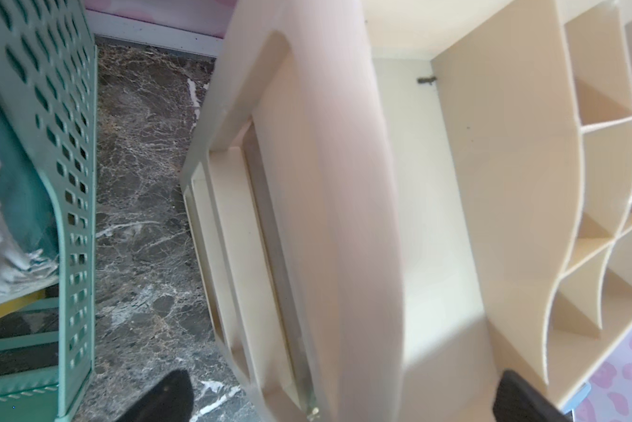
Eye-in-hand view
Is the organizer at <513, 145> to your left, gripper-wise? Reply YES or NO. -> NO
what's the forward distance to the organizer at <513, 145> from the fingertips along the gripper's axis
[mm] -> about 50 mm
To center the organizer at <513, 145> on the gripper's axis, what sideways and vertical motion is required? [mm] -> 62 mm right; 55 mm up
